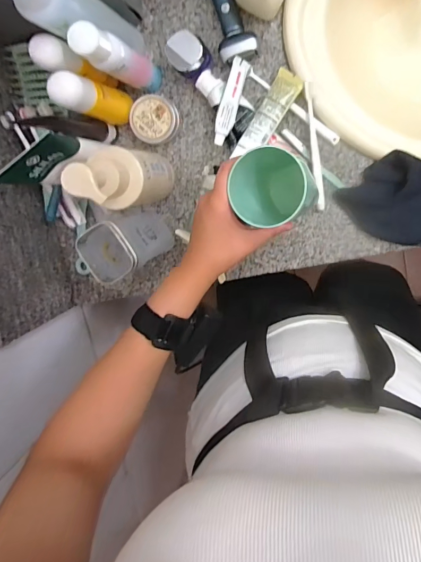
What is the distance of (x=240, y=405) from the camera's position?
1.343 feet

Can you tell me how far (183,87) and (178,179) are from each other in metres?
0.139

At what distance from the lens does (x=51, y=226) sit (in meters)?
0.641

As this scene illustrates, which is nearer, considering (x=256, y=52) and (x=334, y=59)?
(x=256, y=52)

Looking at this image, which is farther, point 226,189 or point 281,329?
point 281,329

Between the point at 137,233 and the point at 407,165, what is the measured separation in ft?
1.268

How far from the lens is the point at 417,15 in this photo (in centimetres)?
51.5

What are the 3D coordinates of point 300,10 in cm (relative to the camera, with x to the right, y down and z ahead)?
(12.3, -37.7, 44.8)

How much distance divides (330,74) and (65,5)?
33.7 cm

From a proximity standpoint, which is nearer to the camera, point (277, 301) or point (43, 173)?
point (43, 173)

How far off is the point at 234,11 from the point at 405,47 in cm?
32.7

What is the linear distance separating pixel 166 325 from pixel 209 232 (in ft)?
0.346

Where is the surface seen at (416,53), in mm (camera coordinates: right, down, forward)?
(367, -405, 551)

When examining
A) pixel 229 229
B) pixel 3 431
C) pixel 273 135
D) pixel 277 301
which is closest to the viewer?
pixel 229 229

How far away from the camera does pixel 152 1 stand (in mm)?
514

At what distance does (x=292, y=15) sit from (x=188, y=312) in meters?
0.422

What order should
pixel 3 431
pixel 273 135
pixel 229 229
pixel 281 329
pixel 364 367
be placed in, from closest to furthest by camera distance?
pixel 364 367 → pixel 229 229 → pixel 281 329 → pixel 273 135 → pixel 3 431

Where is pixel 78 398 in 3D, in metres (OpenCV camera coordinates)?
(-0.114, 0.101, 0.399)

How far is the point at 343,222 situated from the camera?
1.750ft

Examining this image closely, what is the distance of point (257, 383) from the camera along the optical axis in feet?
1.332

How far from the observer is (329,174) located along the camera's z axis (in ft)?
1.694

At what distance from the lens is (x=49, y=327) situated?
62.1 centimetres

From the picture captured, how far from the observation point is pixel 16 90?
597mm
